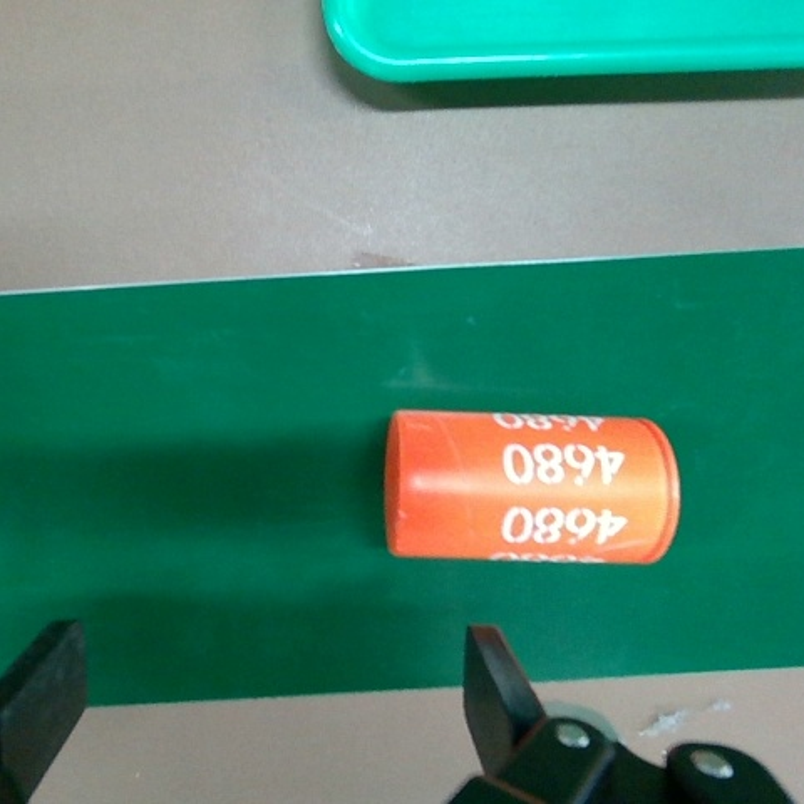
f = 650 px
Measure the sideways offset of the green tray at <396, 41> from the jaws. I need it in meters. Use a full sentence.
The sideways correction needed to align the end effector with the green tray at <396, 41> is 0.042 meters to the right.

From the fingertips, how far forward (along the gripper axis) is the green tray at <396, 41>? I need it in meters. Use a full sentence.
Along the tool axis, the green tray at <396, 41> sits beyond the tool tip by 0.130 meters.

